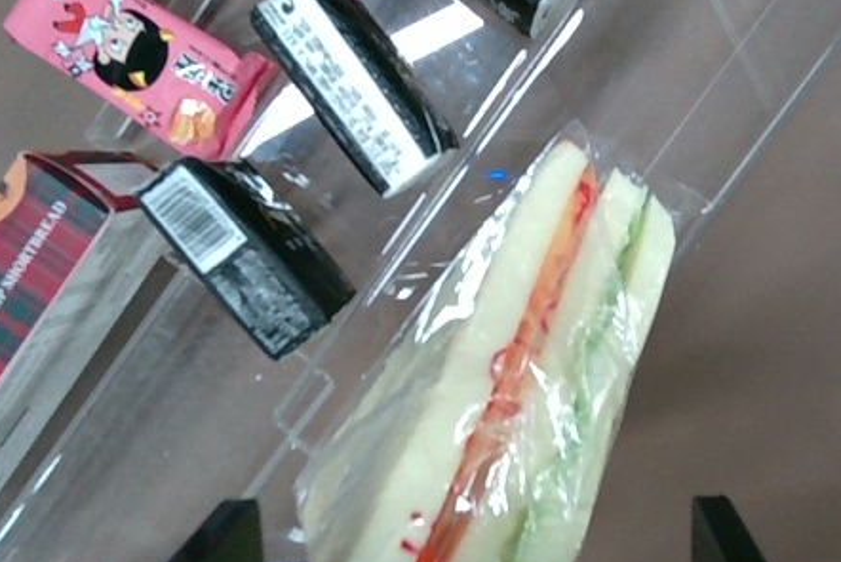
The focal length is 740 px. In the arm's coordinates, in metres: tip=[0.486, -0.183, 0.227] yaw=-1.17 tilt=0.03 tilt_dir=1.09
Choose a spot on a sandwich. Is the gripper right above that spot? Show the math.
Sandwich: pixel (505, 461)
Going straight down, the gripper lands at: (483, 504)
Error right in the picture ~ 0.004 m
Error up in the picture ~ 0.006 m
Picture right, in the arm's axes = (cos(yaw), sin(yaw)) = (cos(-1.17), sin(-1.17)) = (0.390, -0.921)
Picture up, in the arm's axes = (-sin(yaw), cos(yaw)) = (0.921, 0.390)
Move = error right * picture right + error up * picture up = 0.004 * (0.390, -0.921) + 0.006 * (0.921, 0.390) = (0.007, -0.001) m
Goal = tip + move = (0.486, -0.183) + (0.007, -0.001) = (0.493, -0.184) m
Length of the move = sqrt(0.007**2 + (-0.001)**2) = 0.007 m
Lined up (within 0.02 m)? 0.007 < 0.02, so yes
